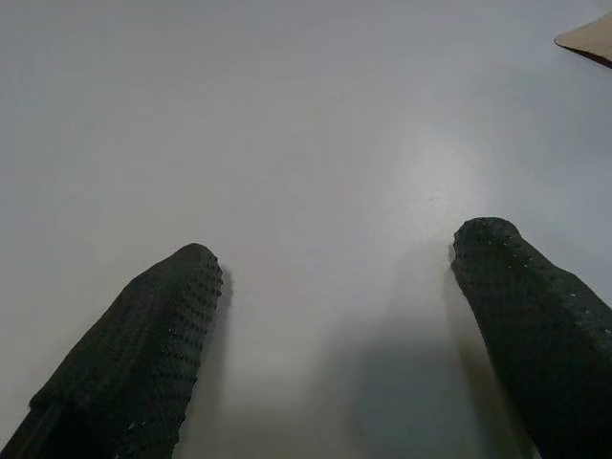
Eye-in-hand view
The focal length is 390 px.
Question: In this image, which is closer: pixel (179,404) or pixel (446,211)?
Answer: pixel (179,404)

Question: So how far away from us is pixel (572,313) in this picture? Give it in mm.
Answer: 66mm

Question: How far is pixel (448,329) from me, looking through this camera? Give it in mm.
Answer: 98mm

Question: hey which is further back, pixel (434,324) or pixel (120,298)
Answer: pixel (434,324)

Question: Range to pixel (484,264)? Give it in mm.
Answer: 79mm

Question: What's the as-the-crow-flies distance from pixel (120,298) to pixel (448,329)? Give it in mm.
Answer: 75mm

